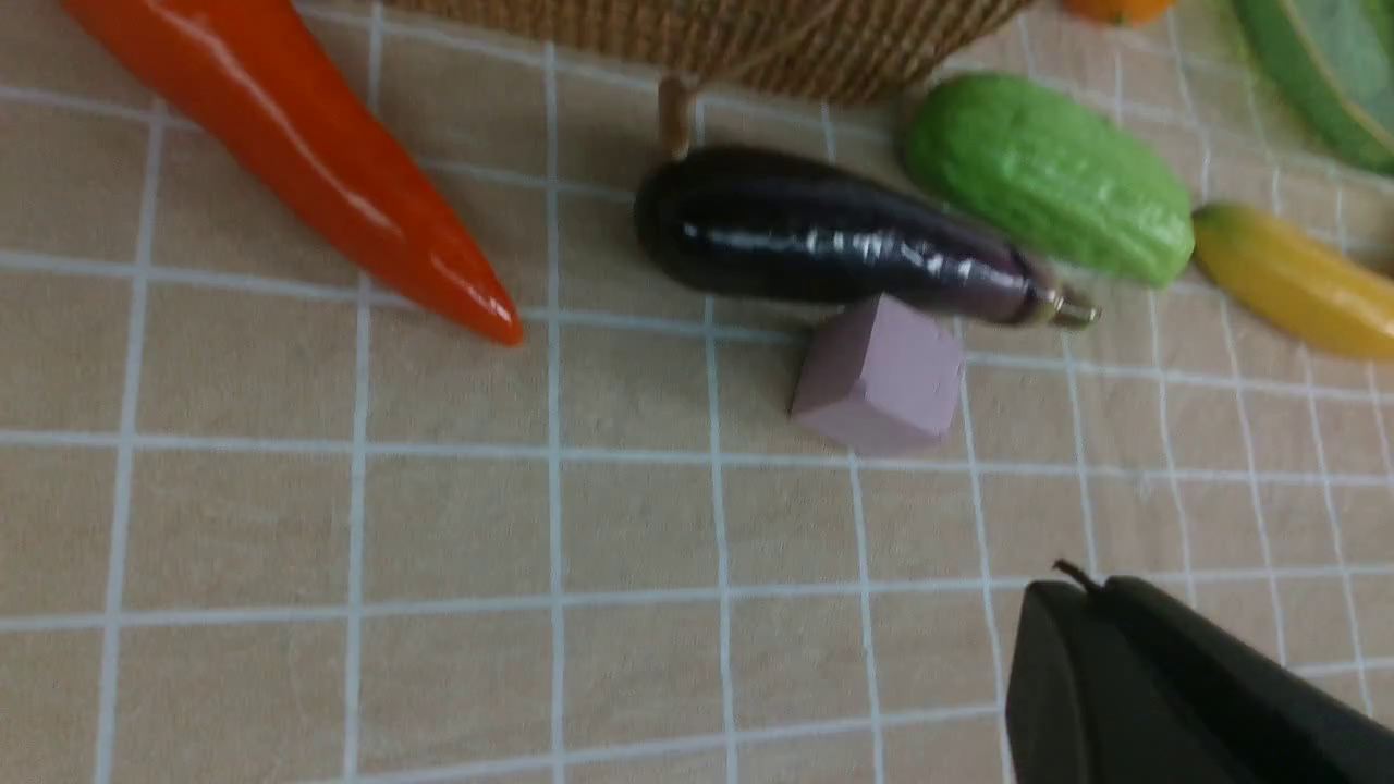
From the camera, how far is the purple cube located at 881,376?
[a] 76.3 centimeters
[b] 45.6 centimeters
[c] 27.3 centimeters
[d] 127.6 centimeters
c

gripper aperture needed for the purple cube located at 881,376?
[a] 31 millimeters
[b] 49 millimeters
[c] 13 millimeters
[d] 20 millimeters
b

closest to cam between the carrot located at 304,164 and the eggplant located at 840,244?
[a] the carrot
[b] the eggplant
a

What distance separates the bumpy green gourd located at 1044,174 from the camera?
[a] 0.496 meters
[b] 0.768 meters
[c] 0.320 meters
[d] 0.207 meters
c

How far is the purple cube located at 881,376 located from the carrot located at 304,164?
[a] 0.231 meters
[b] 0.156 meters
b

